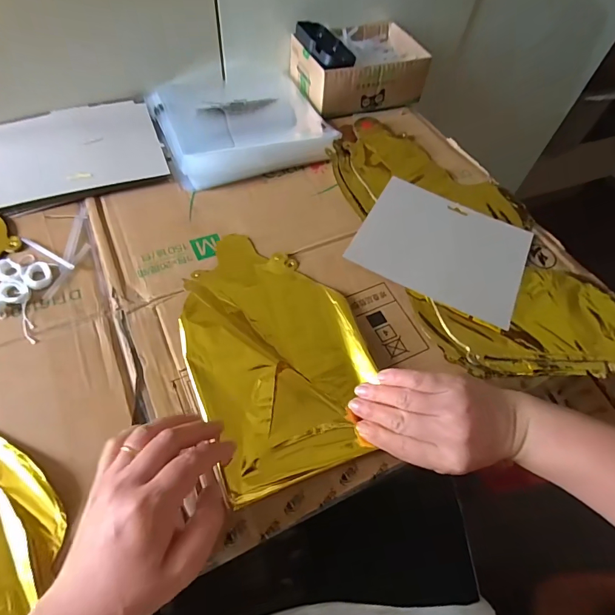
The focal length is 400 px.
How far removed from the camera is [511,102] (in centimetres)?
130.8

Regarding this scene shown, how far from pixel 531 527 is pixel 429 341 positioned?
1.557 feet

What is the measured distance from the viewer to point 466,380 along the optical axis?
1.051ft

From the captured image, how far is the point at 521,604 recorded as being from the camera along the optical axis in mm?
620

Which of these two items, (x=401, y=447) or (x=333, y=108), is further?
(x=333, y=108)

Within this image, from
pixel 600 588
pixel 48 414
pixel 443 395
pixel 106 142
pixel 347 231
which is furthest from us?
pixel 600 588

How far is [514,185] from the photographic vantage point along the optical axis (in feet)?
4.606

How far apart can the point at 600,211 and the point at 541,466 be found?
6.242 ft

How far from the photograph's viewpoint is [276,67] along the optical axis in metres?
0.677

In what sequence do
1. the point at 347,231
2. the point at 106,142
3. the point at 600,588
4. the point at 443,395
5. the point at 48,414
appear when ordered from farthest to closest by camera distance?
the point at 600,588 → the point at 106,142 → the point at 347,231 → the point at 48,414 → the point at 443,395

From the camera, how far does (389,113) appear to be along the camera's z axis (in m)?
0.650

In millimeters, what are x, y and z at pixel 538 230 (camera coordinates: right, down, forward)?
(300, -100, 517)

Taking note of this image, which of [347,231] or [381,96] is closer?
[347,231]

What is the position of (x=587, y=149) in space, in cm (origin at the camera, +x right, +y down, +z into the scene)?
(113.1, -63.8, 160.5)

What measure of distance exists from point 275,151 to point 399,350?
0.317 m

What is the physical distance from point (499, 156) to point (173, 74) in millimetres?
1189

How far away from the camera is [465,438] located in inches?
11.76

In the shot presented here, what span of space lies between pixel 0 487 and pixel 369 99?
0.652m

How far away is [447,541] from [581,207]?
5.851 ft

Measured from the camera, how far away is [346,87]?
0.589 meters

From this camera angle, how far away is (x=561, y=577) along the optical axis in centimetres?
61.9

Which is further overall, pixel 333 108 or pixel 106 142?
pixel 333 108

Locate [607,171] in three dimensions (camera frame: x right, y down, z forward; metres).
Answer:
(1.269, -0.573, 1.681)
